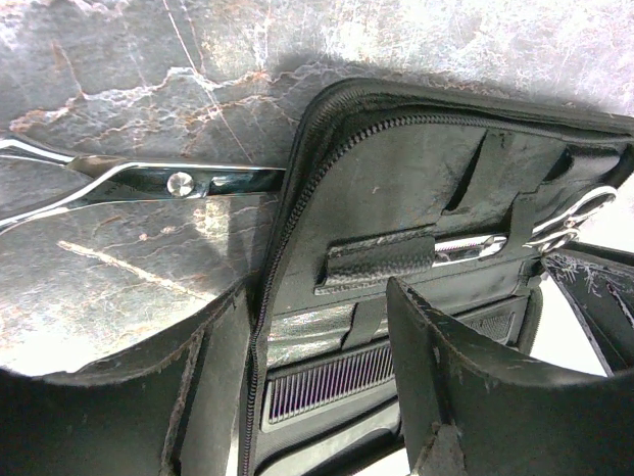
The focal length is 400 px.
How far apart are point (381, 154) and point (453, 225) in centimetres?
6.8

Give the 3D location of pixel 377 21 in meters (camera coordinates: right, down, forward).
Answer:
(0.018, -0.064, 0.118)

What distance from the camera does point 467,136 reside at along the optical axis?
14.5 cm

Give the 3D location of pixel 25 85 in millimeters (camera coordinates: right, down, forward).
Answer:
(-63, -33, 86)

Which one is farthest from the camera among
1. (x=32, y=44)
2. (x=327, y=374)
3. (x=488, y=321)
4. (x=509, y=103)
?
(x=488, y=321)

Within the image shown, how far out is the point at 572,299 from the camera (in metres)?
0.225

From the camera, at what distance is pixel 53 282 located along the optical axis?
0.113 metres

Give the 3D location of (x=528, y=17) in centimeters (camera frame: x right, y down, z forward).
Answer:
(7.9, -8.2, 14.7)

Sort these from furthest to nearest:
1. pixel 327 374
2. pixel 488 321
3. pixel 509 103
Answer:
pixel 488 321
pixel 327 374
pixel 509 103

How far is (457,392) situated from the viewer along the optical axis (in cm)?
7.0

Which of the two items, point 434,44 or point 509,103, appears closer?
point 434,44

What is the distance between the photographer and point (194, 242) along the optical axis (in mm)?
129

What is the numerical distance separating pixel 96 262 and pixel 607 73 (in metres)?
0.236

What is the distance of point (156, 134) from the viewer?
105mm

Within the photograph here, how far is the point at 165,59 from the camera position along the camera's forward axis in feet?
0.317

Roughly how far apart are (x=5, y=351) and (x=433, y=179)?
15.1 centimetres

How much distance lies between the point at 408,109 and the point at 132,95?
0.081 m

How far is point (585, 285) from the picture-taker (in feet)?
0.715

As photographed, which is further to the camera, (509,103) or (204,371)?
(509,103)

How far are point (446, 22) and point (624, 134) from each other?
141mm

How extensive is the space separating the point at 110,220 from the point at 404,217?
103 millimetres

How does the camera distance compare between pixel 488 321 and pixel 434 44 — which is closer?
pixel 434 44

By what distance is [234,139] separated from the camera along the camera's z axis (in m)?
0.116
